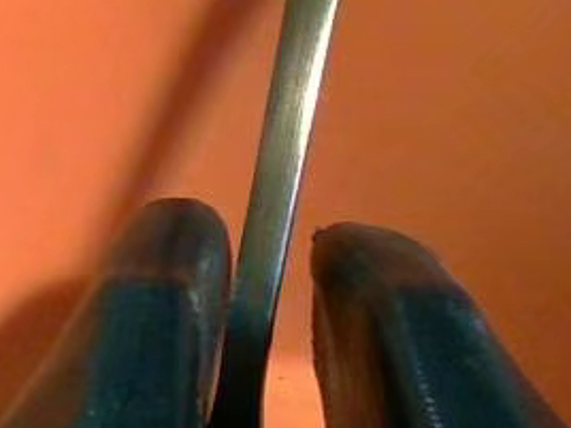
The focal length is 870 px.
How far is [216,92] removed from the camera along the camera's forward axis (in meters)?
0.132

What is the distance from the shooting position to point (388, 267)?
0.082 m

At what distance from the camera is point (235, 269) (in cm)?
11.1

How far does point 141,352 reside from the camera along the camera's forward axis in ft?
0.220

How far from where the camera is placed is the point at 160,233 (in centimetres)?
8.8

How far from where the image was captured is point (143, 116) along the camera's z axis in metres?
0.133

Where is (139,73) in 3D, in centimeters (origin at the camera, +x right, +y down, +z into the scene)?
(-2.3, -2.2, 13.2)

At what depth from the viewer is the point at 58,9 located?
13.0 cm

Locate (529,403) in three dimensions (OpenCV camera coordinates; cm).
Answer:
(1.8, 1.4, 6.9)

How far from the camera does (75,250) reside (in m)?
0.130

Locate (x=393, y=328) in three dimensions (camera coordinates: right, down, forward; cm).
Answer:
(0.9, 1.0, 7.4)

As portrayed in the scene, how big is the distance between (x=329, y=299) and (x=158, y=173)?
0.053 metres

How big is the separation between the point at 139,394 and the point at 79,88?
0.078 m

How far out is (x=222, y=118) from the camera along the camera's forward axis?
0.434ft
